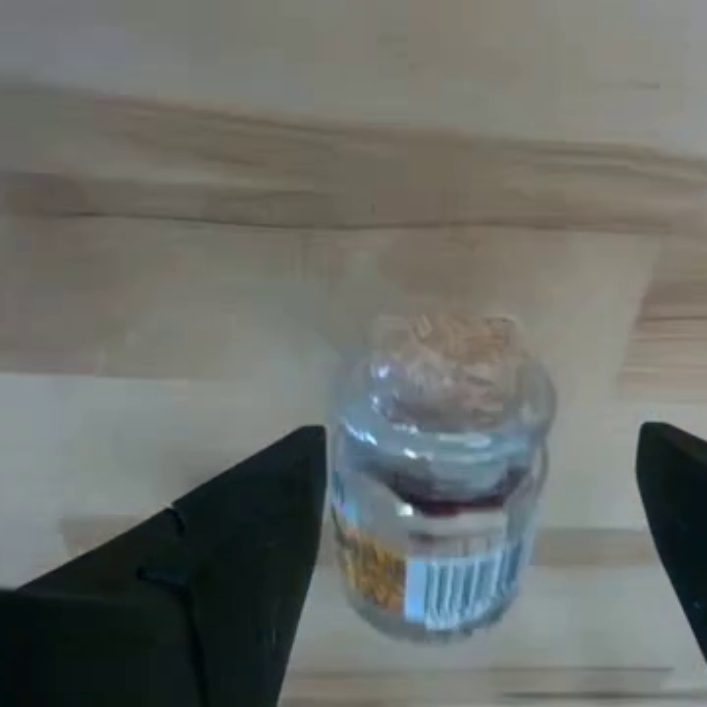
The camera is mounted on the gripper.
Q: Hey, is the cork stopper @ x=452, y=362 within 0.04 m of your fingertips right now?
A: Yes.
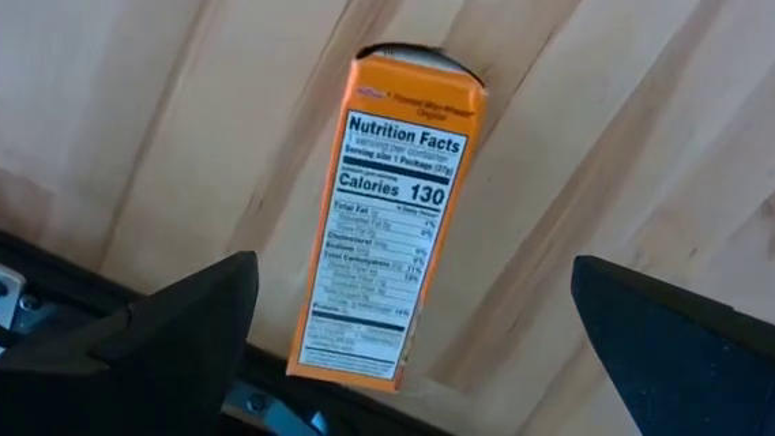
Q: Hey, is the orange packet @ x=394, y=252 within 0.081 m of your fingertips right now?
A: Yes.
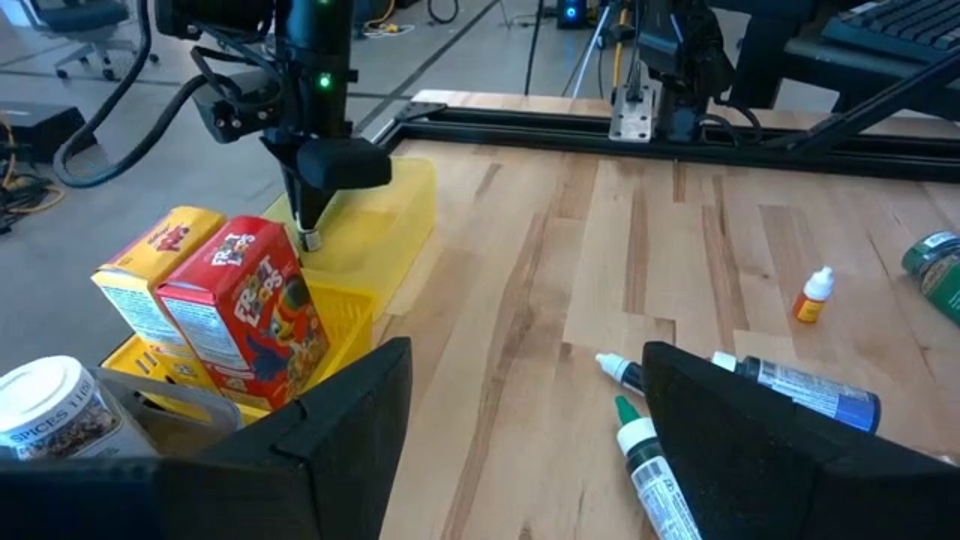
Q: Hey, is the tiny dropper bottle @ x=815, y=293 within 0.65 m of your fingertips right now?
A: Yes.
